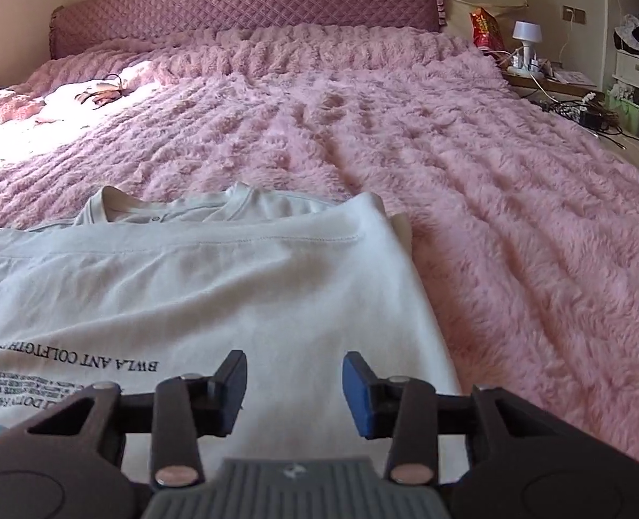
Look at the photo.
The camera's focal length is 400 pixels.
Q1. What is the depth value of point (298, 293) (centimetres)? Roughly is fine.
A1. 29cm

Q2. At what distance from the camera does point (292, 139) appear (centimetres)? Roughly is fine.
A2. 57cm

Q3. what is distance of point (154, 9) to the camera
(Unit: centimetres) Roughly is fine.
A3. 159cm

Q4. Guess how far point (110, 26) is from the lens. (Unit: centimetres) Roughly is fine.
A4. 161cm

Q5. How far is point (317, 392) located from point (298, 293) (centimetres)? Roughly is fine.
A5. 9cm

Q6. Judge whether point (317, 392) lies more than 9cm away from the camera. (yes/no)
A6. yes

